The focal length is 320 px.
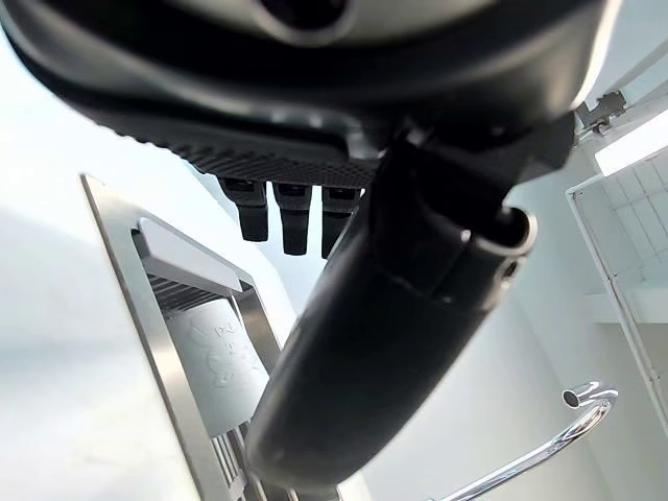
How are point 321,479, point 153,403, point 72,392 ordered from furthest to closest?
point 153,403
point 72,392
point 321,479

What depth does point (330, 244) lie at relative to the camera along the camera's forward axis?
0.498 ft

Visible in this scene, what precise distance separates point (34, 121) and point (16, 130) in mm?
24

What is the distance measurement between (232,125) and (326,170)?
23 millimetres

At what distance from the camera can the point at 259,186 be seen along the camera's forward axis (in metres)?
0.116

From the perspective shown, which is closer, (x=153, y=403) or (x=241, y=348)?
(x=153, y=403)

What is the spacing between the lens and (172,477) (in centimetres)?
14.5

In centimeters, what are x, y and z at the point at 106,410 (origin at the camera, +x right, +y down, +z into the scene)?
(-9.7, 5.9, 12.7)

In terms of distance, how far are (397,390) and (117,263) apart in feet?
0.603

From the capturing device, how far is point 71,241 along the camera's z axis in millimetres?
155

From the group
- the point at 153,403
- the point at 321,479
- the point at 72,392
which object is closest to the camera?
the point at 321,479

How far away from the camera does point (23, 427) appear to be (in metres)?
0.094

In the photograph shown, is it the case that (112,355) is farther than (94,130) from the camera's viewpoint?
No

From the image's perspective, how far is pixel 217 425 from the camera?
0.998ft

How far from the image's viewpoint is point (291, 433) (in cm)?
7.2

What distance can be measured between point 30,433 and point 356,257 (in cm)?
11.8

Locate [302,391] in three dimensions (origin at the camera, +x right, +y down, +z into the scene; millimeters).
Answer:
(-9, 27, 66)

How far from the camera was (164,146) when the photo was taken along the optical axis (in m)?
0.064

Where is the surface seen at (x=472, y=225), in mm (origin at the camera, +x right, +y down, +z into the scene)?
(22, -6, 55)

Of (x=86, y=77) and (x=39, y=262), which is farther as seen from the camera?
(x=39, y=262)

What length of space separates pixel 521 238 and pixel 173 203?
0.358 metres

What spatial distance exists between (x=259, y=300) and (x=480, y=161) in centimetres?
53.2

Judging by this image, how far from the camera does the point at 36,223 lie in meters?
0.138
